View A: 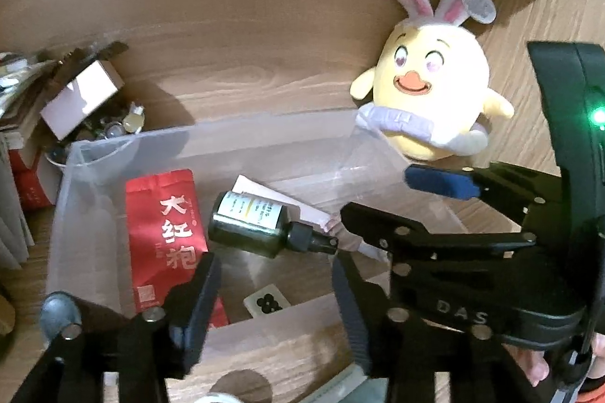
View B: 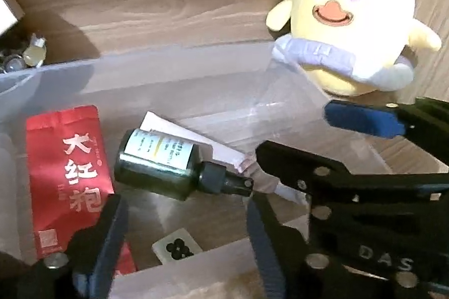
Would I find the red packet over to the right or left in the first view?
left

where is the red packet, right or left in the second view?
left

